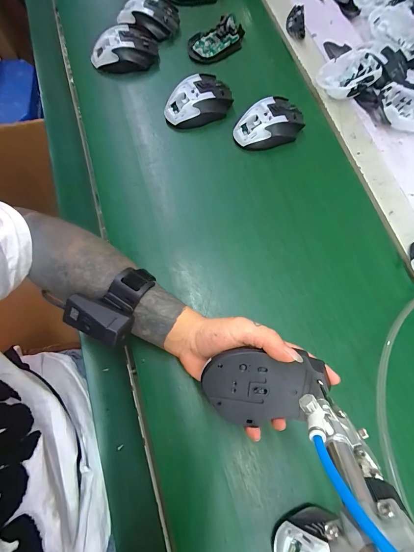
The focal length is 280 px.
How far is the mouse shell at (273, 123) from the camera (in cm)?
44.5
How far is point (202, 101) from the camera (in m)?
0.439
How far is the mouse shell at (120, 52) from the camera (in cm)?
49.1
